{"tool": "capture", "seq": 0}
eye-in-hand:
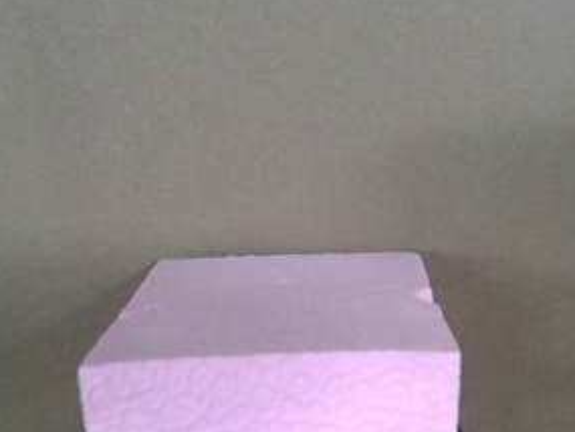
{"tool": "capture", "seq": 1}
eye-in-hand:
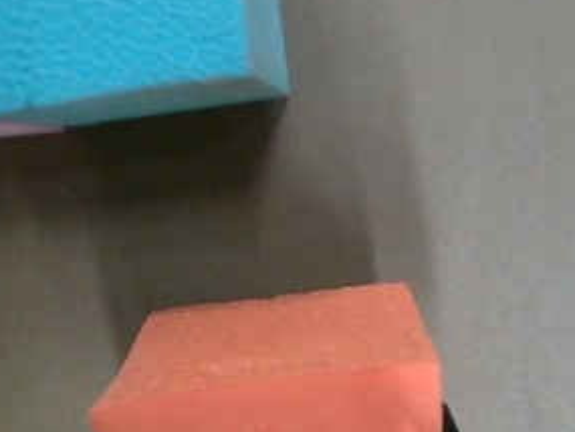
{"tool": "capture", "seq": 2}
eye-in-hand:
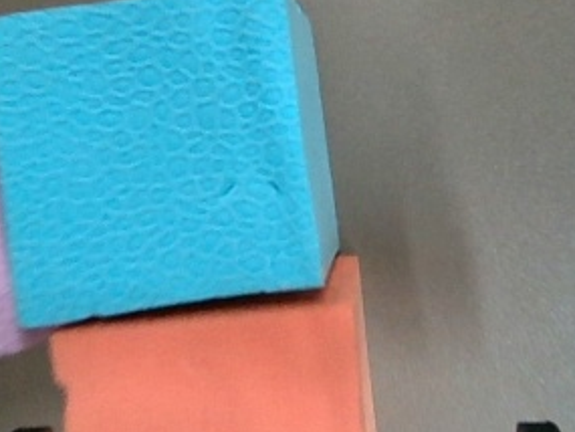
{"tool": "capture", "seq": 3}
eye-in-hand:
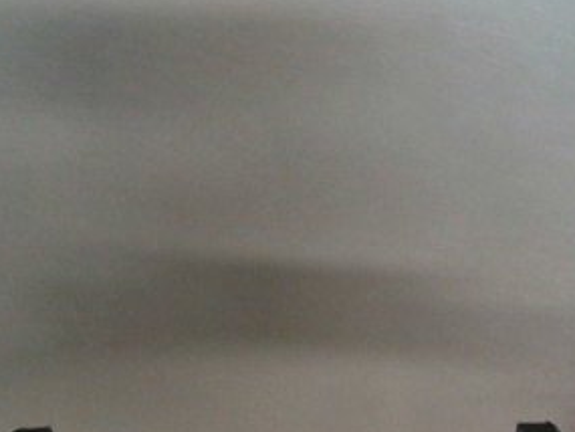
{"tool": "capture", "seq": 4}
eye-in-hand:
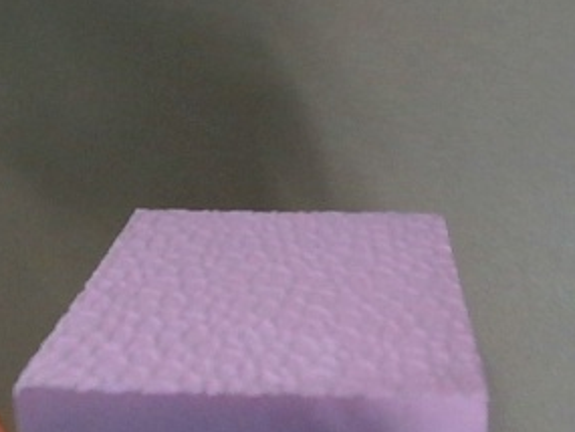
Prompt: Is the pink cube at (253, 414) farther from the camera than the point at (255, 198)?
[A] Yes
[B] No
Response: B

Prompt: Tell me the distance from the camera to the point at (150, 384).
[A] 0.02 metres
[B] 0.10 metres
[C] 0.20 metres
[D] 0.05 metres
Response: B

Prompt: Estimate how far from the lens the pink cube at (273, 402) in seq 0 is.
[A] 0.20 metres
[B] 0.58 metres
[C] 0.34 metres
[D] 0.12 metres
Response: D

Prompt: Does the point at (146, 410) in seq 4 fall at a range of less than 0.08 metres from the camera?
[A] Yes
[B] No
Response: B

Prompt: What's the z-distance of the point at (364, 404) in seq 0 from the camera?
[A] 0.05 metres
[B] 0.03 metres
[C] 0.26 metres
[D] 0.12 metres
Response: D

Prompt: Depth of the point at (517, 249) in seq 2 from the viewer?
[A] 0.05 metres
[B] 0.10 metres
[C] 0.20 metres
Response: C

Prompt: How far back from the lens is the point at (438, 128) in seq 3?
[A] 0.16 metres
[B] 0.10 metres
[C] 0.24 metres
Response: C

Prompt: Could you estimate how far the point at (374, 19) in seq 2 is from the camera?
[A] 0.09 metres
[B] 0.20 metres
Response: B

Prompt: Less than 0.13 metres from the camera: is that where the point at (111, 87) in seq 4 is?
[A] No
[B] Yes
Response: A

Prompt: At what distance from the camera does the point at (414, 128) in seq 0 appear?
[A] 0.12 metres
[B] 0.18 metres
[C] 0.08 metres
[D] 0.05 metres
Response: B

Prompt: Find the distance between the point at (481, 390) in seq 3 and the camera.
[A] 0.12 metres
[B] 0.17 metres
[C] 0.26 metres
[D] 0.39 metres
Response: C

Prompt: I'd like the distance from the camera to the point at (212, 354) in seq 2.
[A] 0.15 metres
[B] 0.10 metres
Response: A

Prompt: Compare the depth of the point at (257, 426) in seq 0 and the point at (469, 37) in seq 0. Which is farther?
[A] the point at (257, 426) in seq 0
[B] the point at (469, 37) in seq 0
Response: B

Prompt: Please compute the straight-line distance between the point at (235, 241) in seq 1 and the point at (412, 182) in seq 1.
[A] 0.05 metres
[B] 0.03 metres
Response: A

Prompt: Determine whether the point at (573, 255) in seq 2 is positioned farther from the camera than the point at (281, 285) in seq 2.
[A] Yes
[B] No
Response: A

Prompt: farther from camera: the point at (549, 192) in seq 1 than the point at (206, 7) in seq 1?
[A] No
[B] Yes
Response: B

